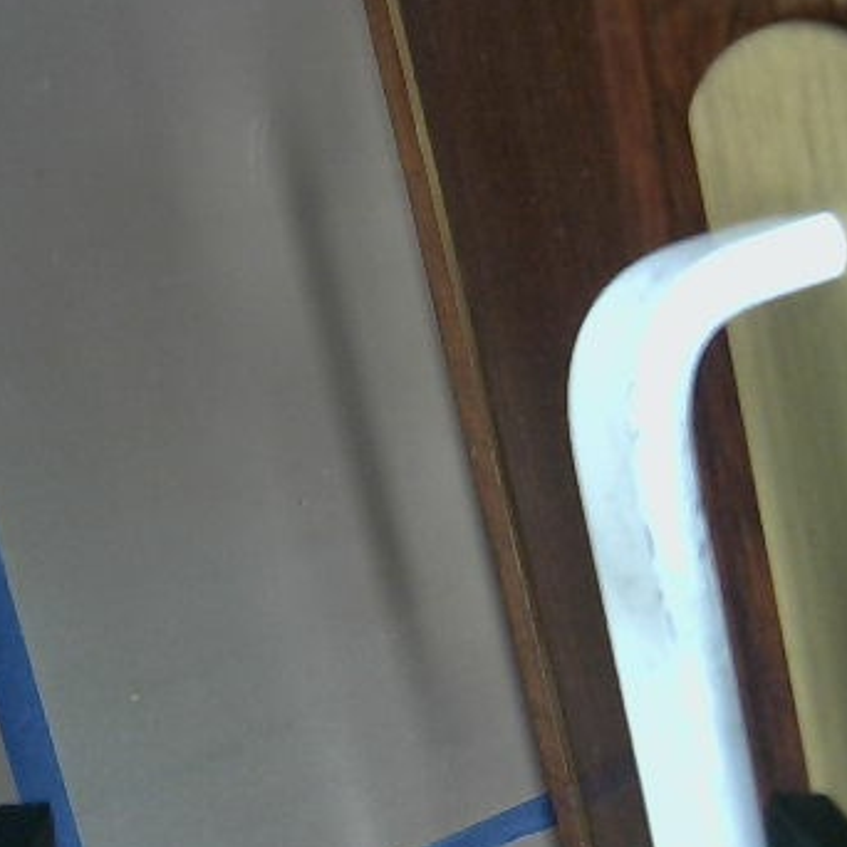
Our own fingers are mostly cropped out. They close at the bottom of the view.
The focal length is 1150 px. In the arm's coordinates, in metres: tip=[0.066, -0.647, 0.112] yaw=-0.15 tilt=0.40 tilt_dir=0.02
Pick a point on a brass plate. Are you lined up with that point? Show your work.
Brass plate: at (801, 120)
Where the gripper would land: (174, 640)
Offset right in the picture: about 0.045 m
Offset up in the picture: about 0.094 m
Picture right, in the arm's axes = (cos(yaw), sin(yaw)) = (cos(-0.15), sin(-0.15)) = (0.989, -0.149)
Picture up, in the arm's axes = (-sin(yaw), cos(yaw)) = (0.149, 0.989)
Move = offset right * picture right + offset up * picture up = 0.045 * (0.989, -0.149) + 0.094 * (0.149, 0.989) = (0.059, 0.086) m
Target = tip + move = (0.066, -0.647) + (0.059, 0.086) = (0.125, -0.561) m
Length of the move = sqrt(0.059^2 + 0.086^2) = 0.104 m
Lined up (within 0.02 m)? 0.104 >= 0.02, so no
